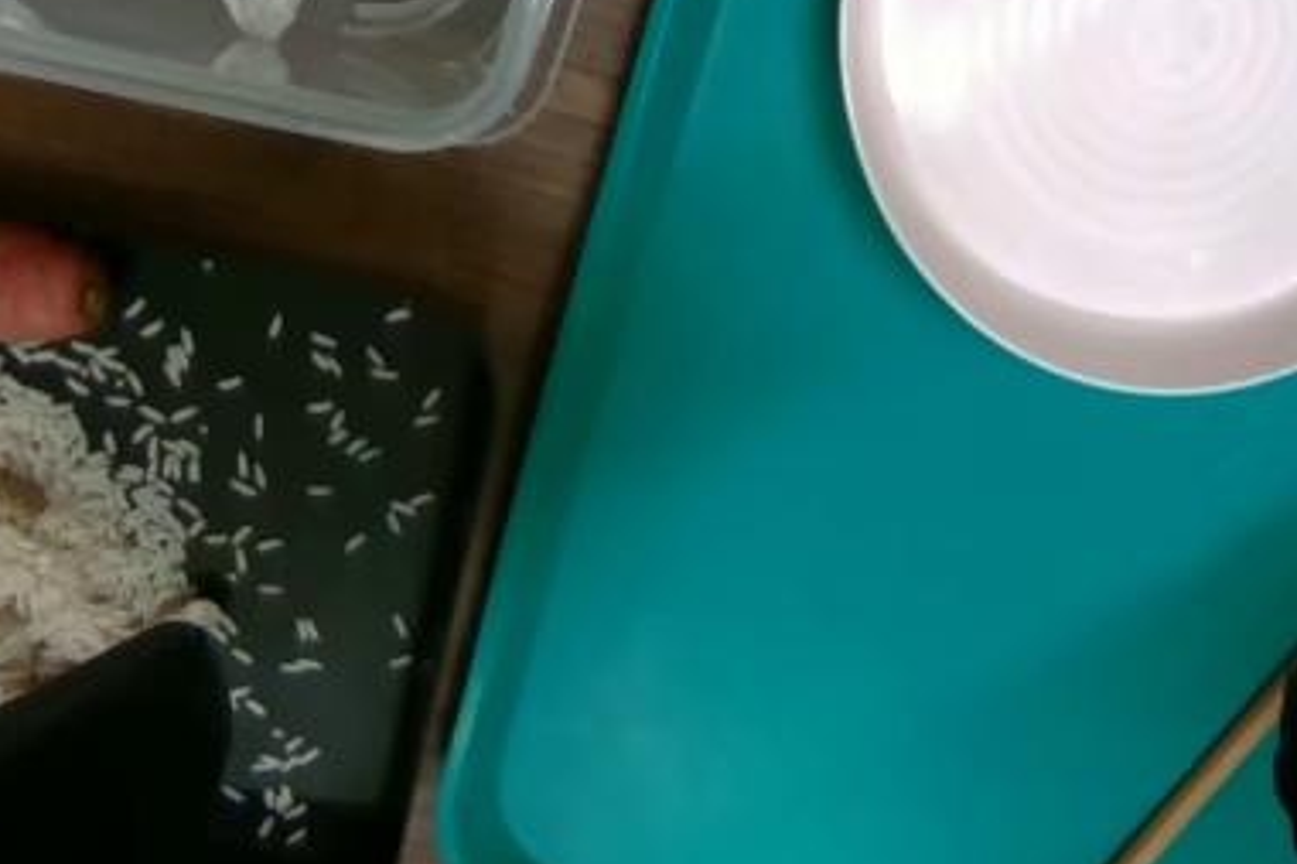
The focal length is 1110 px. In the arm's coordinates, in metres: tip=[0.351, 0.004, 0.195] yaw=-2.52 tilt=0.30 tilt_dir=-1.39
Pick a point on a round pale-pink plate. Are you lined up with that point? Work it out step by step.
Round pale-pink plate: at (1199, 18)
Going straight down, the gripper lands at: (654, 285)
Offset right in the picture ≈ 0.142 m
Offset up in the picture ≈ 0.071 m
Picture right, in the arm's axes = (cos(yaw), sin(yaw)) = (cos(-2.52), sin(-2.52)) = (-0.813, -0.582)
Picture up, in the arm's axes = (-sin(yaw), cos(yaw)) = (0.582, -0.813)
Move = offset right · picture right + offset up · picture up = 0.142 · (-0.813, -0.582) + 0.071 · (0.582, -0.813) = (-0.074, -0.140) m
New position = tip + move = (0.351, 0.004) + (-0.074, -0.140) = (0.277, -0.136) m
Length of the move = √((-0.074)² + (-0.140)²) = 0.158 m
Lined up (within 0.02 m)? 0.158 ≥ 0.02, so no
